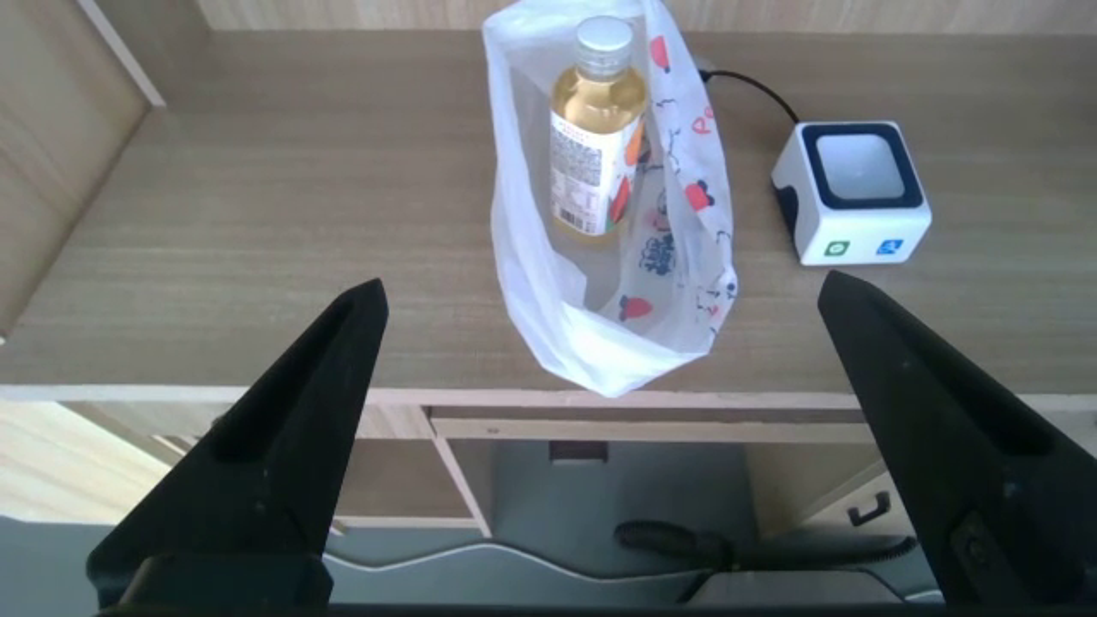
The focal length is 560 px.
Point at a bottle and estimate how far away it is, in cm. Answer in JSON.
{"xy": [600, 93], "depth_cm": 38.0}
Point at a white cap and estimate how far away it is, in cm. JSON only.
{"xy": [604, 33], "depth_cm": 36.0}
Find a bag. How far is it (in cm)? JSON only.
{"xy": [611, 345], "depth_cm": 34.4}
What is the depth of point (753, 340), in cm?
44.6
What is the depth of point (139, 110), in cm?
59.4
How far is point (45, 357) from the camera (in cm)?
44.3
